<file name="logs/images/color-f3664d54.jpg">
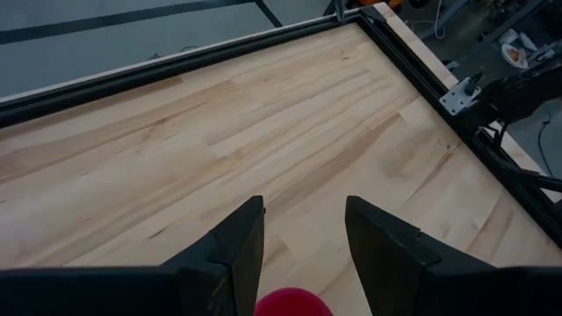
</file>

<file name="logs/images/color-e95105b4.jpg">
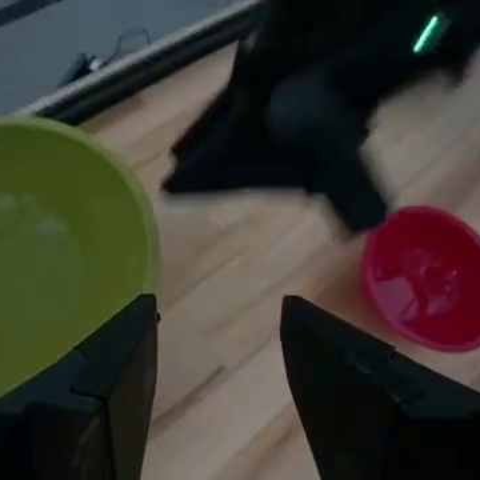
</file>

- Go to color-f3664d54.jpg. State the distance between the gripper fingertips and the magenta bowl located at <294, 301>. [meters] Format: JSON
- {"estimate_m": 0.268}
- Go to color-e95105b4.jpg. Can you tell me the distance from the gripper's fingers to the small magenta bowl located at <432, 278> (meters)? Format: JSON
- {"estimate_m": 0.330}
